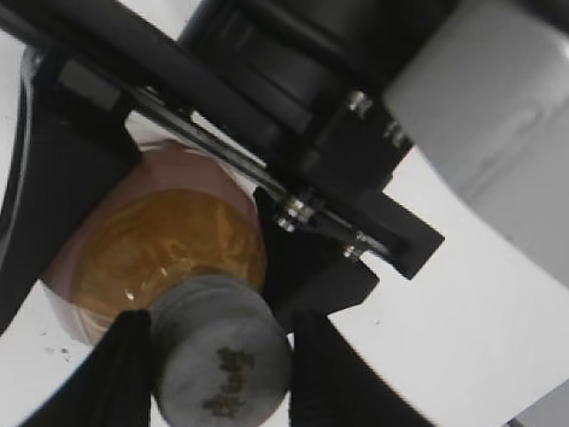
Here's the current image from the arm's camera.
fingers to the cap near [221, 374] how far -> 1.3 cm.
